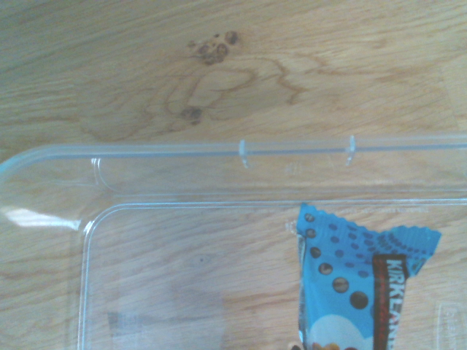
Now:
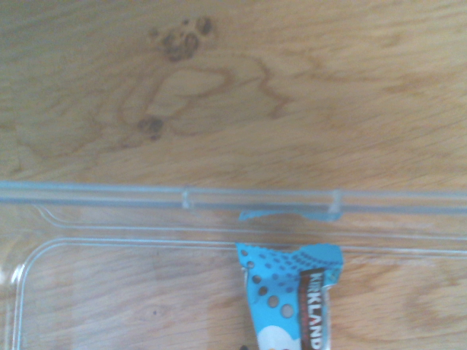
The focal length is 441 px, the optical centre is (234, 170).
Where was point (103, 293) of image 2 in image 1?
[157, 248]
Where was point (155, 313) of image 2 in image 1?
[201, 260]
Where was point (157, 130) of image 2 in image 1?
[197, 117]
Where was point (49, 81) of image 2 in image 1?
[109, 81]
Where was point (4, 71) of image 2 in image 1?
[71, 74]
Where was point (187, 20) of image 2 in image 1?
[217, 34]
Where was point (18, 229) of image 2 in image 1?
[84, 200]
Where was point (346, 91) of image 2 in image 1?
[347, 82]
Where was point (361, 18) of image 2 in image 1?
[355, 27]
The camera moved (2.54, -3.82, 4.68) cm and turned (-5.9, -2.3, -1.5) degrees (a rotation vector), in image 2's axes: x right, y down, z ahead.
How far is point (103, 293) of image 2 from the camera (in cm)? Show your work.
In image 1: (157, 248)
Lens distortion: small
Corrected for the turn = (157, 248) rotated by (5.9, 2.3, 1.5) degrees = (175, 200)
Disparity in y = 200 − 293 = -93 px
Pixels from centre = 200 − 170 = 30 px
Depth = (focal length × move down − pixels from centre × move ahead) / disparity = (441 × (-3.82) − 30 × 4.68) / (-93) = (-1684.62 − 140.4) / (-93) = -1825.02 / (-93) = 19.6 cm
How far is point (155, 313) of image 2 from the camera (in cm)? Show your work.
In image 1: (201, 260)
Lens distortion: small
Corrected for the turn = (201, 260) rotated by (5.9, 2.3, 1.5) degrees = (217, 213)
Disparity in y = 213 − 313 = -100 px
Pixels from centre = 213 − 170 = 43 px
Depth = (focal length × move down − pixels from centre × move ahead) / disparity = (441 × (-3.82) − 43 × 4.68) / (-100) = (-1684.62 − 201.24) / (-100) = -1885.86 / (-100) = 18.9 cm
